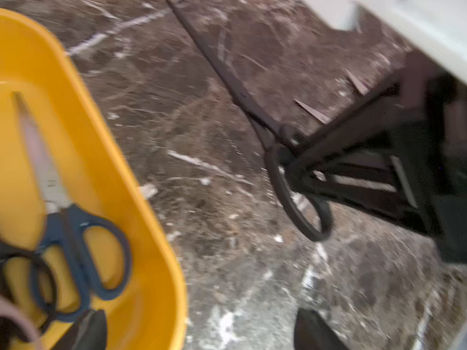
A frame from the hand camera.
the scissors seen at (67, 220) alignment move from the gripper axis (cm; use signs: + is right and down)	[-9.5, 5.3]
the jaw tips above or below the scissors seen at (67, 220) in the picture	below
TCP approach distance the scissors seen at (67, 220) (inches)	4.5
